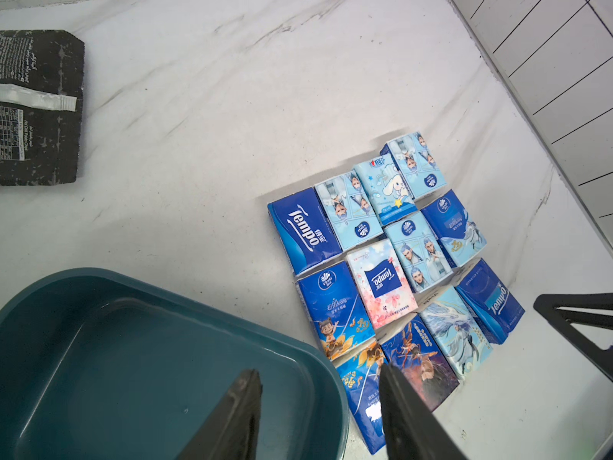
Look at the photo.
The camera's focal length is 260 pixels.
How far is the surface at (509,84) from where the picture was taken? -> Approximately 44.9 centimetres.
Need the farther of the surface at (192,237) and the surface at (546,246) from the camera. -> The surface at (546,246) is farther.
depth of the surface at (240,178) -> 28.3 centimetres.
